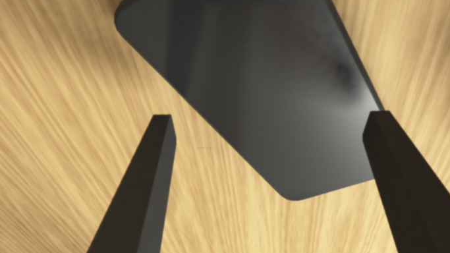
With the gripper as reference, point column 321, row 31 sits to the right.
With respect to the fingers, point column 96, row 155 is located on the left.
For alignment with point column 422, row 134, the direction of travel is right.
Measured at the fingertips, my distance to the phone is 29 millimeters.
